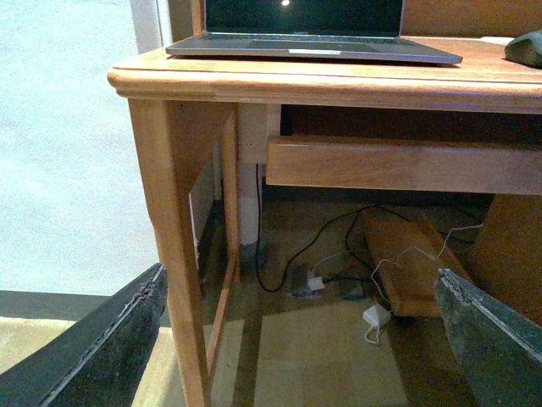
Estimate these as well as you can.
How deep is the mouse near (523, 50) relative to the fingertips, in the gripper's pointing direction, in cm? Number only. 33.6
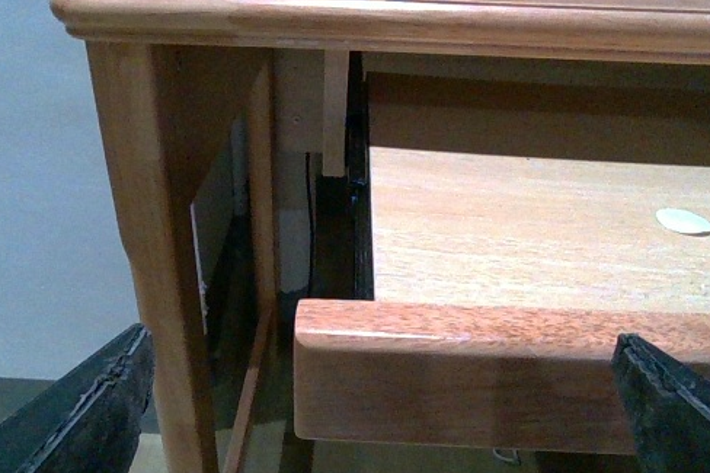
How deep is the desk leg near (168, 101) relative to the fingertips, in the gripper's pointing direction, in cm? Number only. 26.8
